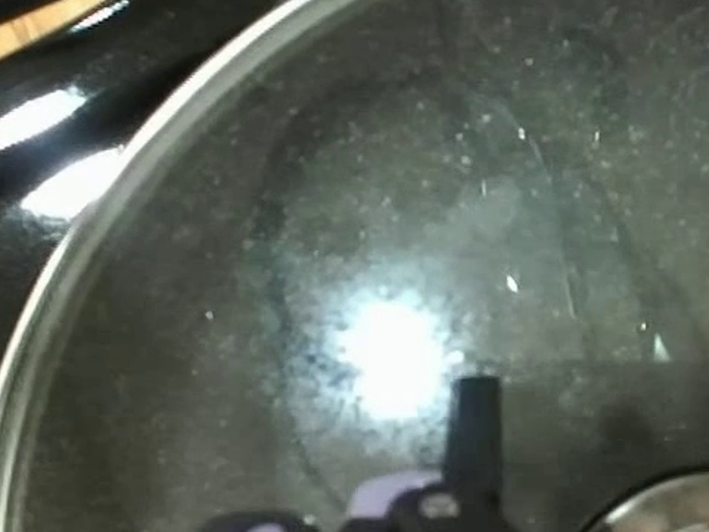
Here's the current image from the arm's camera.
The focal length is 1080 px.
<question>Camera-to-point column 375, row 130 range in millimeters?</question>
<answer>236 mm.</answer>
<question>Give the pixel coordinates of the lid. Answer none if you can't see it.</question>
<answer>column 687, row 171</answer>
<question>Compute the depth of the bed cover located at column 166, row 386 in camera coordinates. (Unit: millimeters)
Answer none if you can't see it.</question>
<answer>none</answer>
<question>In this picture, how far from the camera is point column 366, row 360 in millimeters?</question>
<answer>253 mm.</answer>
